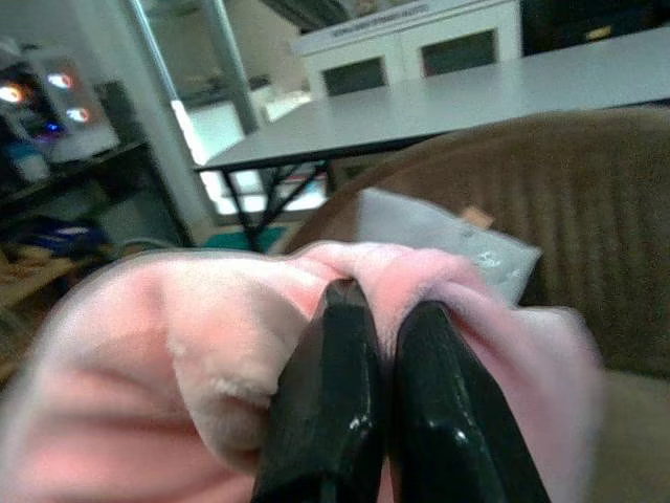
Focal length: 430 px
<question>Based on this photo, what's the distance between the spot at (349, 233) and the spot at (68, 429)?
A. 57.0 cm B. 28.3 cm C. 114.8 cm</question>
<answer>A</answer>
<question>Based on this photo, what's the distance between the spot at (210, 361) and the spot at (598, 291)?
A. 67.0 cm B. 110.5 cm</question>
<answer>A</answer>
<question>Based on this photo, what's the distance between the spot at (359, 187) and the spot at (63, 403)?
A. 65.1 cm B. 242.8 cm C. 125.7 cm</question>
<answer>A</answer>
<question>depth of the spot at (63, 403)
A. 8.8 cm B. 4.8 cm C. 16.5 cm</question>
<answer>A</answer>
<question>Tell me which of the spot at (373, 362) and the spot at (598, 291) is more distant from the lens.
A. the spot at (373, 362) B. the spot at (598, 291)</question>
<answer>B</answer>
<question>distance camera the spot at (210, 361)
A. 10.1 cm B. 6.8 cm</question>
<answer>B</answer>
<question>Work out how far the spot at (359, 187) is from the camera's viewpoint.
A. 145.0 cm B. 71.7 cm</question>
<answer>B</answer>
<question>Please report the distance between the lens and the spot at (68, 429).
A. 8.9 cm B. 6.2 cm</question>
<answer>A</answer>
